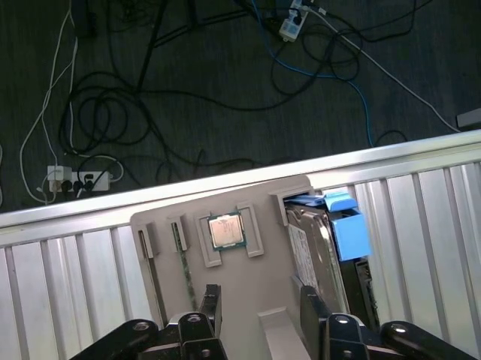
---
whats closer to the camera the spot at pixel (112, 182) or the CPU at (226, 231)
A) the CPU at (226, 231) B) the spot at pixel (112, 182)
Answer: A
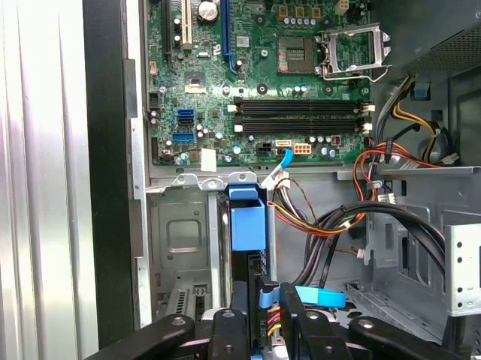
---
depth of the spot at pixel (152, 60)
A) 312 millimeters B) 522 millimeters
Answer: A
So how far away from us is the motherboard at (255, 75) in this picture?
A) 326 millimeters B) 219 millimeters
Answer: A
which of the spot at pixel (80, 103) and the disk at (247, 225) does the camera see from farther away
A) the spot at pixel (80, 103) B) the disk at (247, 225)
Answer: A
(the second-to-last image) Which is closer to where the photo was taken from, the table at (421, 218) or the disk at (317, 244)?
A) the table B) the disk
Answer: B
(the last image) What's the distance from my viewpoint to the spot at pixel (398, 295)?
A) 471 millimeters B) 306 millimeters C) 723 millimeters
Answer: B
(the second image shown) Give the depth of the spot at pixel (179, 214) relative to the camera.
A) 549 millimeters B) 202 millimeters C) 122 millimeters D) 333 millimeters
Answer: D
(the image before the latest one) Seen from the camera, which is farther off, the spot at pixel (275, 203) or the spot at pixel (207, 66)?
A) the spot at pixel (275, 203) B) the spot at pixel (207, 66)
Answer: B
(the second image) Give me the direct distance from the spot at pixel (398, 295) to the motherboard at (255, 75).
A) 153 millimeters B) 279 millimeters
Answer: B
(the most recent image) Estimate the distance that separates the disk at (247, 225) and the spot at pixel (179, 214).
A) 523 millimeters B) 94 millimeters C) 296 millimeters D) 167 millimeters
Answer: D
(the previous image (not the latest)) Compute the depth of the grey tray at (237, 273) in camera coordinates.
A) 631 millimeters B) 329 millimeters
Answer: B
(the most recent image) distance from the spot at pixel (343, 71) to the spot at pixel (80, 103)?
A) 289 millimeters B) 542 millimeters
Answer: A
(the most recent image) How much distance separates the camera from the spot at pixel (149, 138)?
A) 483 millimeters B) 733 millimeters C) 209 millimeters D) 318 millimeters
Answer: D
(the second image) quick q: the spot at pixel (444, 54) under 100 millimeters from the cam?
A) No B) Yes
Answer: A
